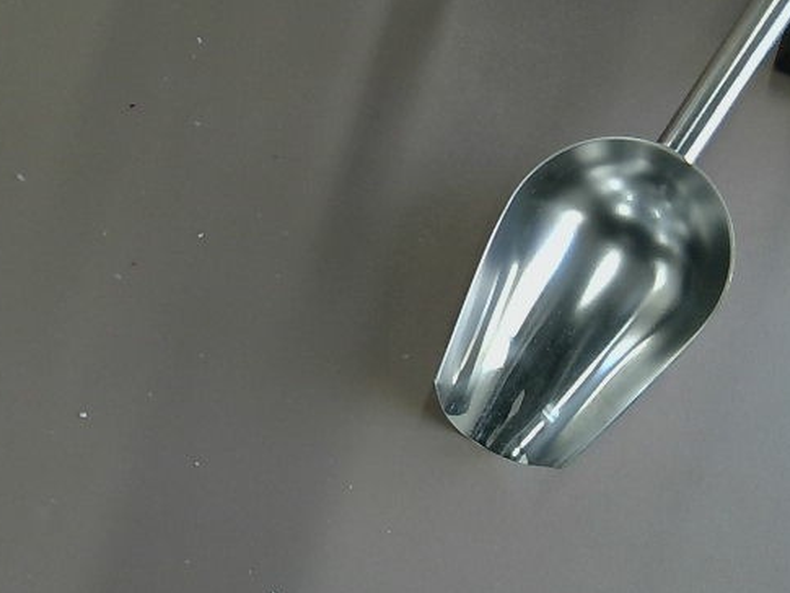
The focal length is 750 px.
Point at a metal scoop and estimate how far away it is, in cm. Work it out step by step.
Location: (605, 264)
Edge pixels: (503, 455), (734, 26)
Span in the image = sqrt((734 - 503)^2 + (455 - 26)^2) = 487 px
True span ≈ 20.5 cm
Distance = focal length * true span / span in the image = 750 * 20.5 / 487 = 31.6 cm
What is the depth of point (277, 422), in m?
0.340
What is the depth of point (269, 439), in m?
0.339
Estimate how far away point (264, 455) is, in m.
0.339
